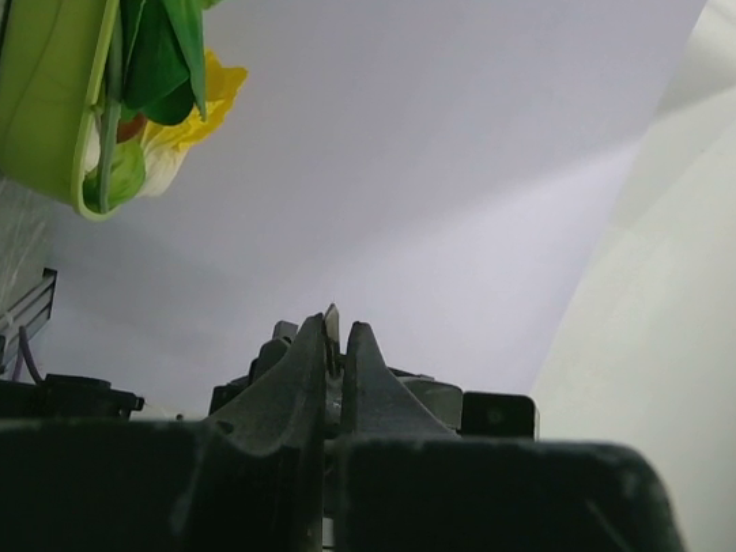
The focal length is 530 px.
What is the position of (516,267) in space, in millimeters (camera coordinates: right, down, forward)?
(246, -15, 885)

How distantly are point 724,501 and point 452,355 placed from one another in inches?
37.11

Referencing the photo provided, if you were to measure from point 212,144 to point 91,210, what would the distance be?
262 millimetres

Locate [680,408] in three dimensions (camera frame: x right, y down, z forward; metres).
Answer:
(0.701, 0.297, 1.192)

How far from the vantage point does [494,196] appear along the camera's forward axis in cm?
84.1

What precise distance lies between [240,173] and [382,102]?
22.8cm

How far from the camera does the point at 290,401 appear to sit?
87 millimetres

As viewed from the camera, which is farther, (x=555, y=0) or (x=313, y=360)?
(x=555, y=0)

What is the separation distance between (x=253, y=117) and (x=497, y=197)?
391 millimetres

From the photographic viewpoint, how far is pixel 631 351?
111.1cm

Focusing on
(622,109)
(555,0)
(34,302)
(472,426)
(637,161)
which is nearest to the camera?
(472,426)

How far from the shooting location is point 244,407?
0.282 ft

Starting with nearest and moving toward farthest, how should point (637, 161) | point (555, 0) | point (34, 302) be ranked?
point (34, 302)
point (555, 0)
point (637, 161)

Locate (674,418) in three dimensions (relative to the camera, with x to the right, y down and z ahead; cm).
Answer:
(68.8, 32.0, 119.7)

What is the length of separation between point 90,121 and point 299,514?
1.439 feet

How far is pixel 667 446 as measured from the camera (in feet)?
4.000

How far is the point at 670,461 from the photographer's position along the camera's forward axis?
123.5 centimetres

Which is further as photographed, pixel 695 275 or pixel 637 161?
pixel 695 275

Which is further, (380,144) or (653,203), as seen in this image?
(653,203)

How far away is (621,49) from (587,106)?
99 mm

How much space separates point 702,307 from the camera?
1114 millimetres

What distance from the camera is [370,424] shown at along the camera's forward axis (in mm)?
79

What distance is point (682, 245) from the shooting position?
105.3cm
